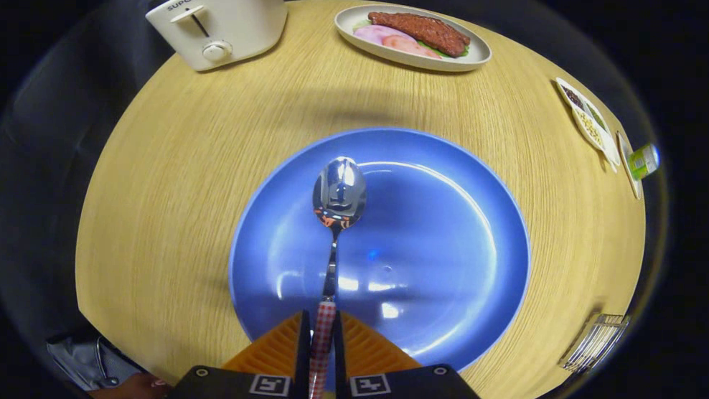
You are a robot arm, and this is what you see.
The straight-line distance between the spoon at <334, 238> and the spot at <519, 222> is 14 centimeters.
The straight-line distance between the blue plate at <432, 238> and the spot at <466, 80> is 21 centimeters.
The straight-line distance between the spot at <261, 339> and the spot at <415, 212> is 14 centimeters.
The straight-line distance between the spot at <288, 93> and the spot at <390, 133> is 12 centimeters.
The range from the camera to the spoon at <334, 238> is 16 centimeters.
Seen from the camera, the spot at <415, 212> lies at a depth of 17 centimeters.
Of the blue plate at <432, 238> and the spot at <288, 93>, the shallower in depth is the blue plate at <432, 238>.
